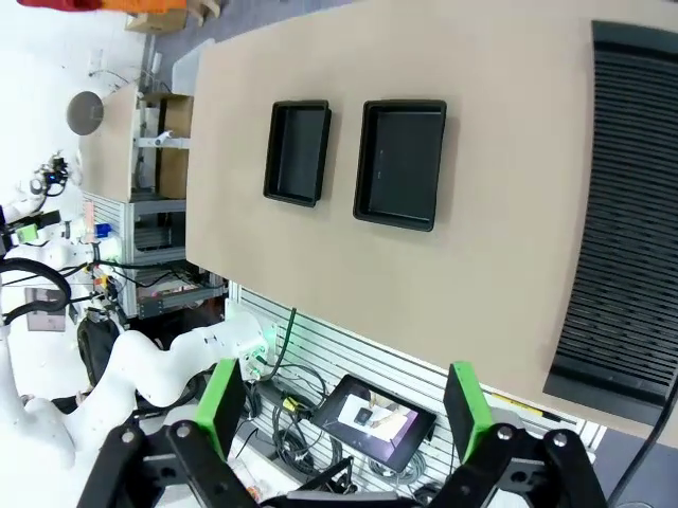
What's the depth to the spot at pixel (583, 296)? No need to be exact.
41 centimeters

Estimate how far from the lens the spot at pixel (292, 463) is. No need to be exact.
102 centimeters

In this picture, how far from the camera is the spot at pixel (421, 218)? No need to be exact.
56 centimeters

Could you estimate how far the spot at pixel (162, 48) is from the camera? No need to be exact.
269 centimeters

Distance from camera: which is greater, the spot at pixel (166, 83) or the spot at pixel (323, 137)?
the spot at pixel (166, 83)

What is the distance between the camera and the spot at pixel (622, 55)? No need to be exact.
32 centimeters

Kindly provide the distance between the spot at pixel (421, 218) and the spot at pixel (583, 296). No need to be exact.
26 centimeters

